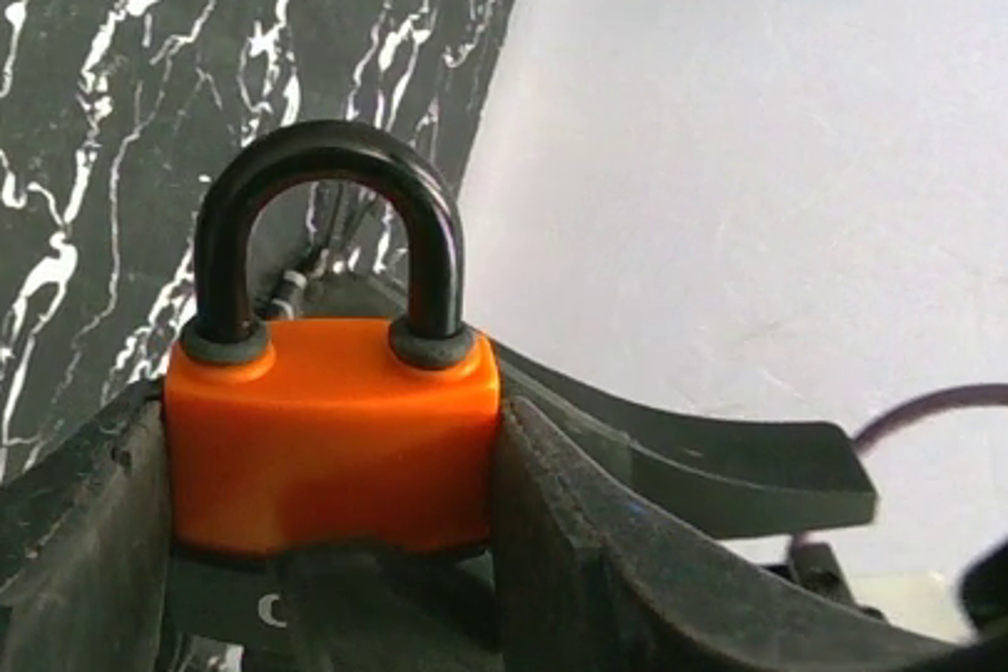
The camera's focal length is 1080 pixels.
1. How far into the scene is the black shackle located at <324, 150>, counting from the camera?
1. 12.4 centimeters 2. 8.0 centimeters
1
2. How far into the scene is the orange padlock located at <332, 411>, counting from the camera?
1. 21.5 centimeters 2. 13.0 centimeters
2
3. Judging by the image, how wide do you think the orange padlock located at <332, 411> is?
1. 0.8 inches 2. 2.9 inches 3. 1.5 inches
3
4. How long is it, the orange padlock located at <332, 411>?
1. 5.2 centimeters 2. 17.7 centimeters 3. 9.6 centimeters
1
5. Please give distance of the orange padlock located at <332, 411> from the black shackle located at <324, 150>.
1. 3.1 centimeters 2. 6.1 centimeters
1
